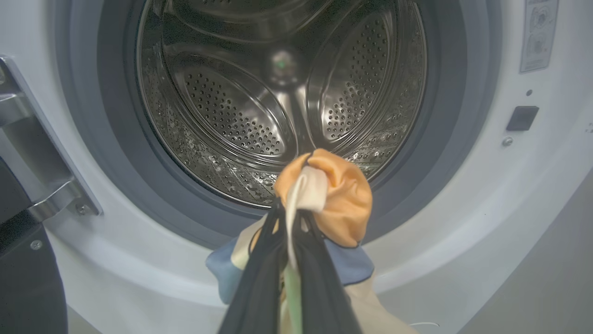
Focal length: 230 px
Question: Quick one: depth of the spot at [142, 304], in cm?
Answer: 26.7 cm from the camera.

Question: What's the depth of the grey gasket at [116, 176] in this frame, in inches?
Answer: Roughly 7.5 in from the viewpoint.

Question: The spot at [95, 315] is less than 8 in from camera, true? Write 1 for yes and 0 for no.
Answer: 0

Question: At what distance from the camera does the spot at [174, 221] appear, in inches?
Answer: Approximately 8.9 in.

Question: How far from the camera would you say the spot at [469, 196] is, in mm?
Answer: I'd estimate 235 mm.

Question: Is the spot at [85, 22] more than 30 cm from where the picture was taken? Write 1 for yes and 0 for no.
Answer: 0

